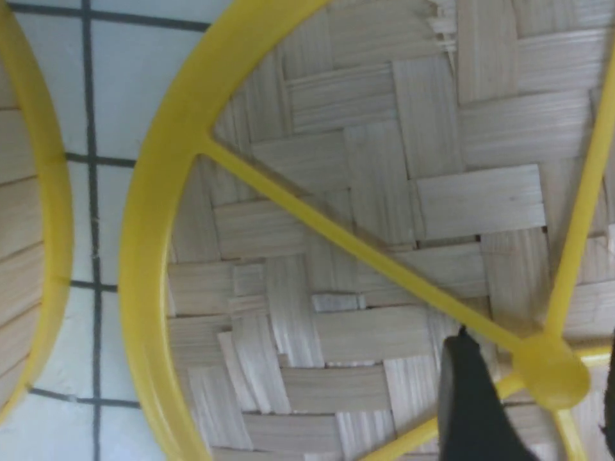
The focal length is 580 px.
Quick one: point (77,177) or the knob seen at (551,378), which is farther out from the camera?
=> I think point (77,177).
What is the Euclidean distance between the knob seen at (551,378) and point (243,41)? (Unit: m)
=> Approximately 0.118 m.
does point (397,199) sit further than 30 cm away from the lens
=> No
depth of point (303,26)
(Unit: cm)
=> Estimated at 15.2 cm.
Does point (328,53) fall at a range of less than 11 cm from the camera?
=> No
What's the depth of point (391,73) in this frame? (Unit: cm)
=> Roughly 14.8 cm from the viewpoint.
